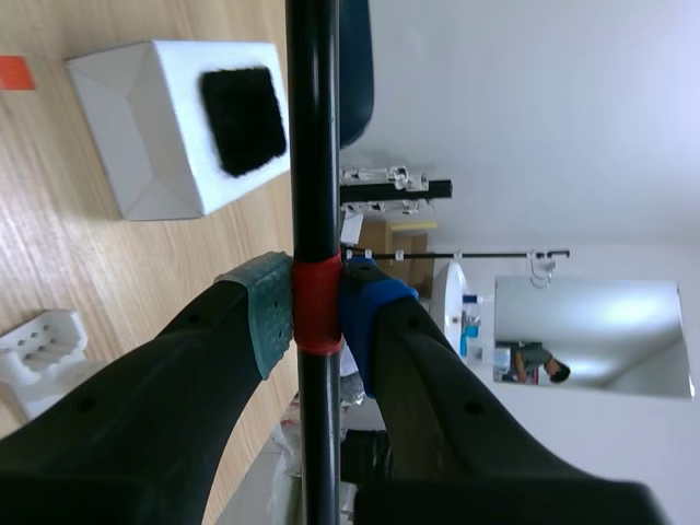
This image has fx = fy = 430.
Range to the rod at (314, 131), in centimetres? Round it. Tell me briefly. In camera coordinates, the rod at (314, 131) has a depth of 10 centimetres.
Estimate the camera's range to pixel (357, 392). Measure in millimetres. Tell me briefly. In this image, the depth of pixel (357, 392) is roughly 2162 millimetres.
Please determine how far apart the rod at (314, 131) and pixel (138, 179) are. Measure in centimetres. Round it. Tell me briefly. The Euclidean distance from the rod at (314, 131) to pixel (138, 179) measures 25 centimetres.
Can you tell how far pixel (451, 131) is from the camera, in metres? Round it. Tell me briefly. In camera coordinates, pixel (451, 131) has a depth of 1.73 metres.
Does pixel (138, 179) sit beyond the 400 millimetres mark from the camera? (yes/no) no
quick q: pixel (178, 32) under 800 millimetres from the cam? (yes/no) yes
